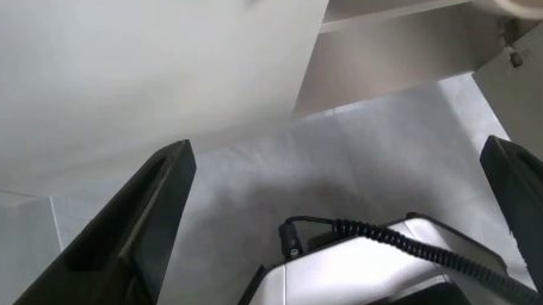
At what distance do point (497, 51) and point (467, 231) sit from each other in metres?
0.372

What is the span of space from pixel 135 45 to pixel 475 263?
476 mm

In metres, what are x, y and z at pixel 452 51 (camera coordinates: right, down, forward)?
(0.327, -0.182, 0.676)

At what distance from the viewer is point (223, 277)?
0.727 m

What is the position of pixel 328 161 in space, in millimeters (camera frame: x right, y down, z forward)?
(113, 17, 749)

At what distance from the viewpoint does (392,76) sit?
666 mm

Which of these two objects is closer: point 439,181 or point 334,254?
point 334,254

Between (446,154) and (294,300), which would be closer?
(294,300)

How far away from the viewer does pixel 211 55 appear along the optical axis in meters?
0.337

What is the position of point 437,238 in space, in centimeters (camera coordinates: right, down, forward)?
(22.1, 11.5, 49.4)

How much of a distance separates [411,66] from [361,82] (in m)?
0.099

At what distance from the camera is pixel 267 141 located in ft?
2.432

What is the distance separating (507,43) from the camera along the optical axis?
22.55 inches

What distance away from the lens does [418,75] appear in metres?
0.671

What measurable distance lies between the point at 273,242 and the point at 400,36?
440 millimetres

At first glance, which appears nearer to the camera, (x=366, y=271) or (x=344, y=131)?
(x=366, y=271)

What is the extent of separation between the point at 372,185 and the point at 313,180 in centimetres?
12.1

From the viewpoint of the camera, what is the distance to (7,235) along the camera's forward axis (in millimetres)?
559

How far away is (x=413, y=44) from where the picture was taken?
0.671m

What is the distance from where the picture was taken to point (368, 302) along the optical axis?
0.520 metres

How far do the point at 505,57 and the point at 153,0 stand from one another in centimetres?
56.2
